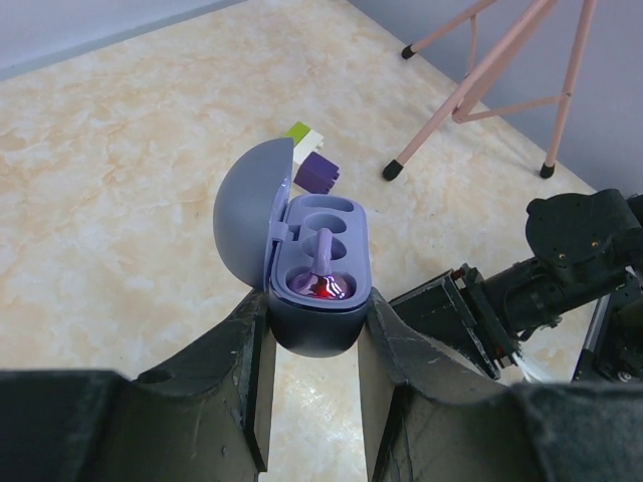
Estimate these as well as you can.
- Let me know the depth of the case at column 319, row 301. Give it in cm.
- 10.6cm
- which of point column 445, row 321 and point column 301, row 59 does the camera see from farther away
- point column 301, row 59
- What is the true 3D distance from the case at column 319, row 301 to point column 409, row 375? Give it in cm.
- 3.5cm
- How far back from the lens is point column 409, row 375? Give it in cm.
- 7.6cm
- By how much does the camera's distance to point column 101, row 173 exceed its distance to point column 89, row 280? Give it in cm.
- 6.2cm
- Please tell me the depth of point column 581, row 173 as seen from the camera. Give it in cm.
- 81.1cm
